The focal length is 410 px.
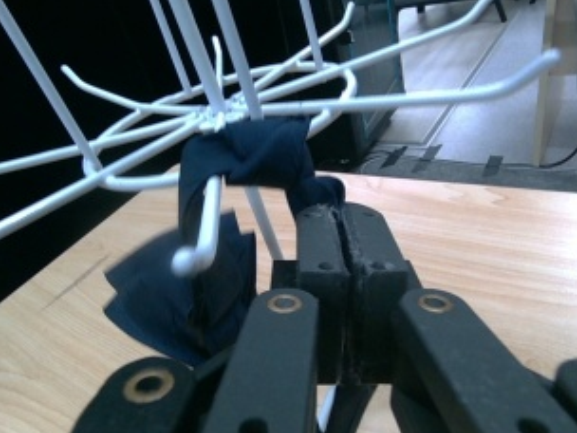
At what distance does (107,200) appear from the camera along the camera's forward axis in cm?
125.2

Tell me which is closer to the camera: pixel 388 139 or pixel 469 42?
pixel 388 139

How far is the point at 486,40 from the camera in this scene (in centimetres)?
242.8

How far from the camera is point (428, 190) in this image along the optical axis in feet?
1.355

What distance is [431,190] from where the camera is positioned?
0.411m

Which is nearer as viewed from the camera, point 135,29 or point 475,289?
point 475,289

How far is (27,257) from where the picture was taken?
108.0 cm

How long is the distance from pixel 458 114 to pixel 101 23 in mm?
1446

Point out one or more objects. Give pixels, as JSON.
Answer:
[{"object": "dark bow tie", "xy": [215, 266]}]

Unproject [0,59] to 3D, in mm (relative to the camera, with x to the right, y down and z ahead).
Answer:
(-665, -363, 974)

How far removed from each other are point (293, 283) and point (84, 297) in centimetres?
40.4

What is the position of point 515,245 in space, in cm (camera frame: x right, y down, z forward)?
(18.3, 2.4, 32.5)

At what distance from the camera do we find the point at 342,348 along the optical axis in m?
0.085

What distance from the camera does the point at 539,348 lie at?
0.834 feet

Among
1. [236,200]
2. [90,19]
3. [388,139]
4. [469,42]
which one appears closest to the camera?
[236,200]

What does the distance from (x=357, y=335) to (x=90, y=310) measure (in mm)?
393

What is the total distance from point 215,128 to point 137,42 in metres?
1.297

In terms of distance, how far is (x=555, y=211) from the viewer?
1.125ft
